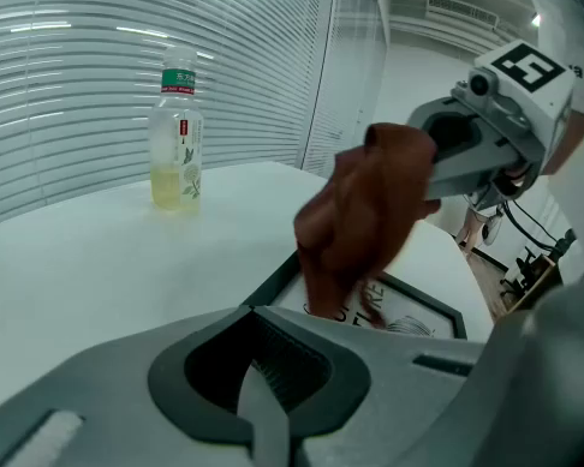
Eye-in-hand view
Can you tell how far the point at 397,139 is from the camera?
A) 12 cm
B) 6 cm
A) 12 cm
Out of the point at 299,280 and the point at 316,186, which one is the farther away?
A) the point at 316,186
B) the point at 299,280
A) the point at 316,186
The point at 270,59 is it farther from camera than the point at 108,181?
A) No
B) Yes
B) Yes
